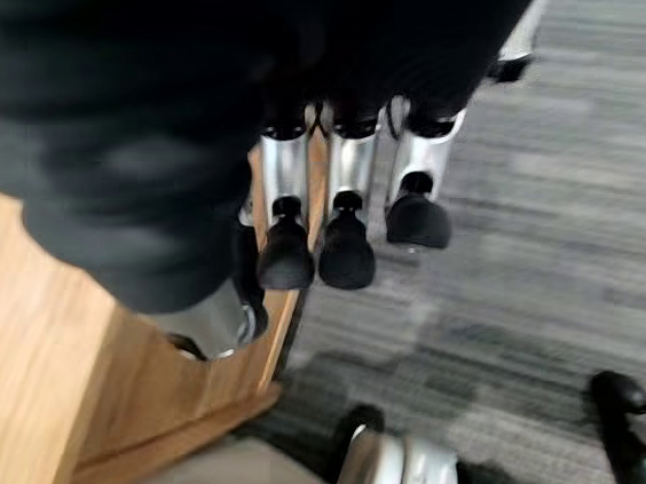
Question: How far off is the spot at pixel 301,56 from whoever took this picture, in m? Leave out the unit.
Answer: 0.064

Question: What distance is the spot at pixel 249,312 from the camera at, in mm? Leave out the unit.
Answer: 91

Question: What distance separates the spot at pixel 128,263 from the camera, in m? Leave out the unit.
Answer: 0.061

